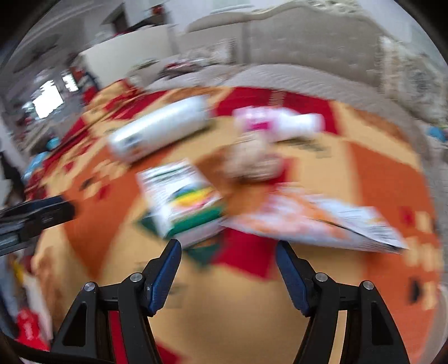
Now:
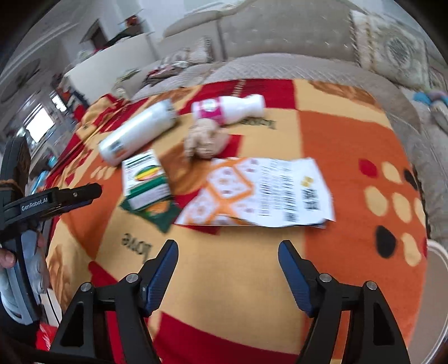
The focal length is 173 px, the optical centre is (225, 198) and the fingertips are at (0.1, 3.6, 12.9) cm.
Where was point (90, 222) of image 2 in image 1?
[93, 229]
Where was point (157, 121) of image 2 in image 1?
[185, 121]
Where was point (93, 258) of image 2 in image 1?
[93, 276]
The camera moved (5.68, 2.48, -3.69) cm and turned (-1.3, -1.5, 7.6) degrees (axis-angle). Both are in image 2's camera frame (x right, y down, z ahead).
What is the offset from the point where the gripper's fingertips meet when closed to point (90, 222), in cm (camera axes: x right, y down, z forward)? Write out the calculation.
Match in image 1: (93, 229)
Lens distortion: too large to triangulate
Depth by eye ≈ 23.2 cm
Right of the camera ≈ -23.5 cm
Down from the camera ≈ 4.1 cm
Offset = (right, down, depth) - fingertips = (-23.5, 4.1, 23.2) - (0.1, 3.6, 12.9) = (-23.6, 0.5, 10.3) cm
Is that point where the fingertips would close? no
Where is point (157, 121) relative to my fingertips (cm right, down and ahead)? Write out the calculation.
Match in image 1: (185, 121)
Lens distortion: too large to triangulate
Depth by eye ≈ 27.8 cm
Right of the camera ≈ -12.5 cm
Down from the camera ≈ -14.1 cm
Offset = (right, down, depth) - fingertips = (-12.5, -14.1, 27.8) - (0.1, 3.6, 12.9) = (-12.6, -17.7, 14.9) cm
Is that point where the fingertips would close? no
